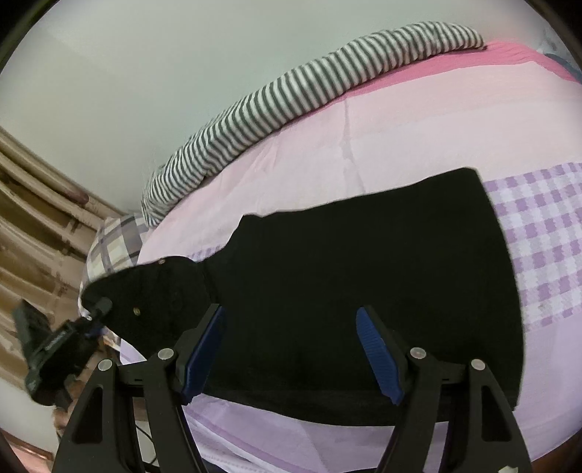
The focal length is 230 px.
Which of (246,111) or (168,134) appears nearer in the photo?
(246,111)

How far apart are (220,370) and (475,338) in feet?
0.771

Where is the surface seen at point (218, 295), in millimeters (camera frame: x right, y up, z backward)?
(-89, -72, -264)

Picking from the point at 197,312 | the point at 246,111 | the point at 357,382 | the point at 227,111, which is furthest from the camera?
the point at 227,111

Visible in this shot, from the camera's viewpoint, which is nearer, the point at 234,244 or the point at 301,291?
the point at 301,291

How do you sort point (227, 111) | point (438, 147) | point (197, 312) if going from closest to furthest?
point (438, 147) → point (197, 312) → point (227, 111)

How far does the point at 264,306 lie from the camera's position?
21.7 cm

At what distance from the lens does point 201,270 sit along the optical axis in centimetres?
30.3

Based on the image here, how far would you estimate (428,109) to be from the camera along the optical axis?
0.219 meters

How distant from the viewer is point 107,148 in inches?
22.90

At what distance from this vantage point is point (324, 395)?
142 millimetres

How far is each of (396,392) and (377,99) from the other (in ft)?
1.189

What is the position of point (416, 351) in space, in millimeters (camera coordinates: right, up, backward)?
(48, -43, -69)

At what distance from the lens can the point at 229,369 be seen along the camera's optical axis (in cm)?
19.9

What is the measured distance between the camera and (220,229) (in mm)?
354

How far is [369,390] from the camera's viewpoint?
0.126 metres

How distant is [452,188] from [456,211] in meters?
0.023

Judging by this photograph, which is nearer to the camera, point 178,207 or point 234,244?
point 234,244

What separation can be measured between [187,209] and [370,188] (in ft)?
1.400

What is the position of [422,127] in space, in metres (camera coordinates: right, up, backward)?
(0.154, 0.131, -0.213)

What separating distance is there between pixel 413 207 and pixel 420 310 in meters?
0.087

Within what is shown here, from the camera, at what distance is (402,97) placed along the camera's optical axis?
257mm

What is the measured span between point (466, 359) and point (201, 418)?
0.276 m
